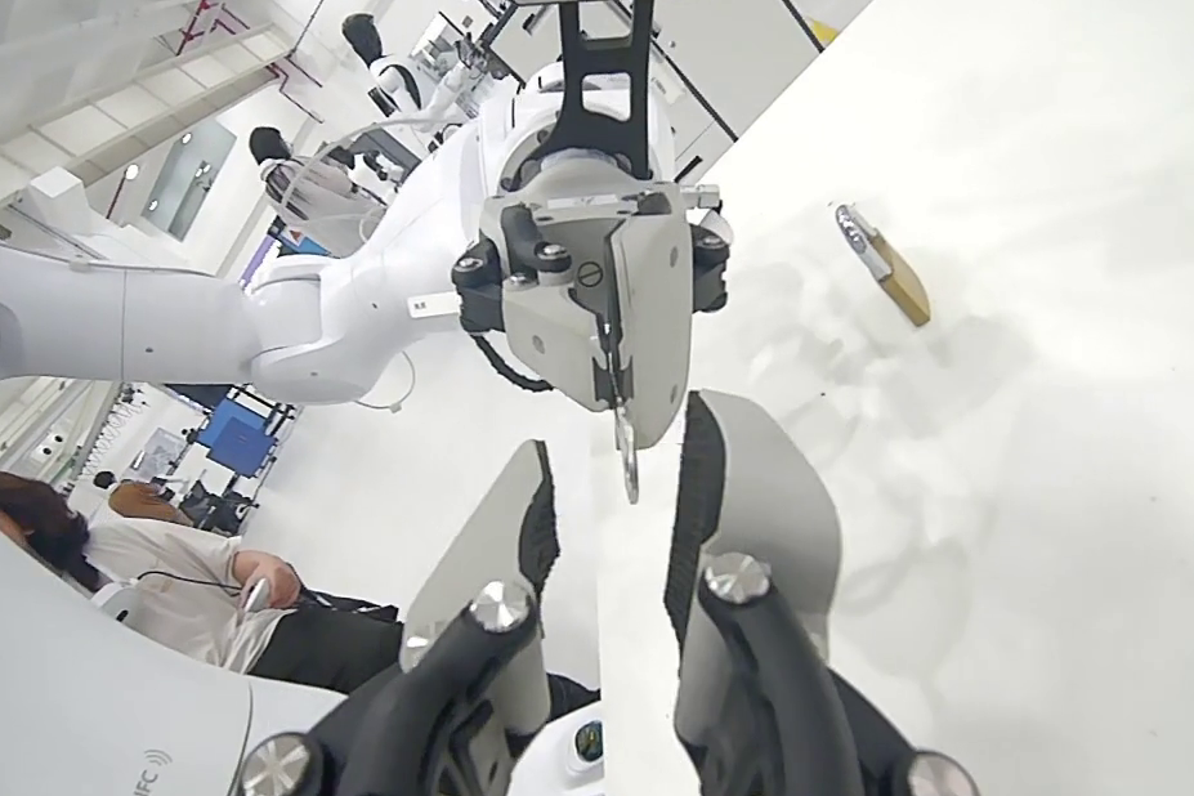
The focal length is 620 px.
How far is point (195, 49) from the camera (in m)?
5.126
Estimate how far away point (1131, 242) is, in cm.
23.2
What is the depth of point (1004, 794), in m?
0.176
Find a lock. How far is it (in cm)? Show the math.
Location: (888, 268)
Opposite edges: (841, 205), (928, 321)
Size in pixels = √((928 − 841)² + (321 − 205)²) = 145 px
Physical size ≈ 6.9 cm
Depth = focal length × physical size ÷ size in pixels = 620 × 6.9 ÷ 145 = 29.5 cm
